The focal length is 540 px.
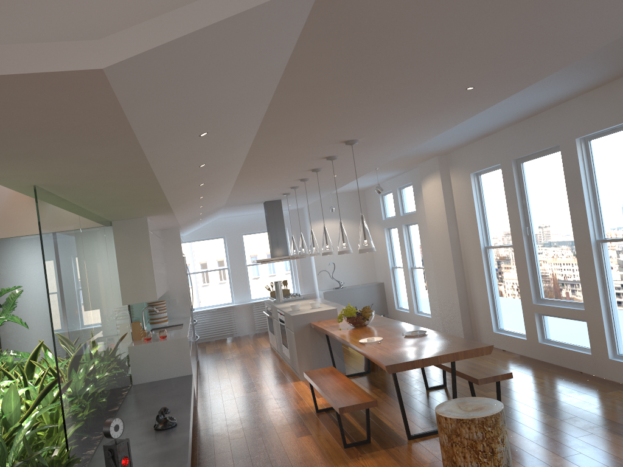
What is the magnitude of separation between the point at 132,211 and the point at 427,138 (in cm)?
304

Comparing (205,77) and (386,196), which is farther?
(386,196)

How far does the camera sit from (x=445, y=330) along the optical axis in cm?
831

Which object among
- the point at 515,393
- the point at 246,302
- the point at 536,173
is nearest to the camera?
the point at 515,393

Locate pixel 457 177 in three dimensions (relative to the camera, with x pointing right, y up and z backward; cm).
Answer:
(205, 79, -754)

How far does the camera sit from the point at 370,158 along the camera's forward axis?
233 inches

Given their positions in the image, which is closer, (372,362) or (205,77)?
(205,77)

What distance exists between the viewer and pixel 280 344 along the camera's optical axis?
829 centimetres

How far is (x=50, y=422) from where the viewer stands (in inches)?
156

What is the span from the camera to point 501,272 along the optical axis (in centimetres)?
691

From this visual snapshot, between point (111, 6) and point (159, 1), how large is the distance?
0.16m

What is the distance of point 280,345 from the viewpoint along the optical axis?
8295 mm

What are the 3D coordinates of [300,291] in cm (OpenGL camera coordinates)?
(-24, -126, -1169)

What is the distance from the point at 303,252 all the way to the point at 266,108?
4321mm

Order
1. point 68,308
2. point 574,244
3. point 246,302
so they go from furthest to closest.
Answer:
point 246,302
point 574,244
point 68,308

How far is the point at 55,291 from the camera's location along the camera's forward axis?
11.5 feet

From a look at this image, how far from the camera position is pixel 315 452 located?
437 centimetres

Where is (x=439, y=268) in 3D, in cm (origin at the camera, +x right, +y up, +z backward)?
(195, -53, -821)

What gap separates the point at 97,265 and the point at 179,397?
59.2 inches

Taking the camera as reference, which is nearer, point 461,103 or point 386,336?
point 461,103

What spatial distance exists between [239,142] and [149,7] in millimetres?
2157

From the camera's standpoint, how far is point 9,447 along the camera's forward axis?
144 inches

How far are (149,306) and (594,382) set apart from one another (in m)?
5.45
